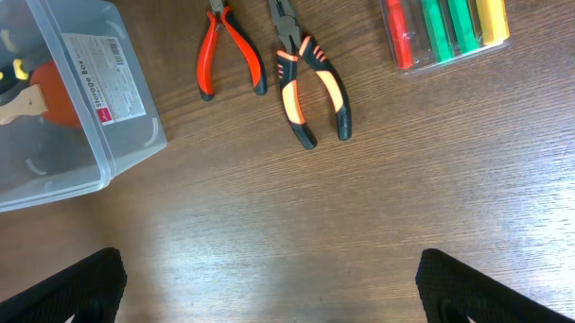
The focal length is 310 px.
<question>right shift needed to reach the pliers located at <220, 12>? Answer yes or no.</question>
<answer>no</answer>
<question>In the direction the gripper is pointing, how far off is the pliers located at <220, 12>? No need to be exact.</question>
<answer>The forward offset of the pliers located at <220, 12> from the gripper's fingertips along the approach axis is 9 in.</answer>
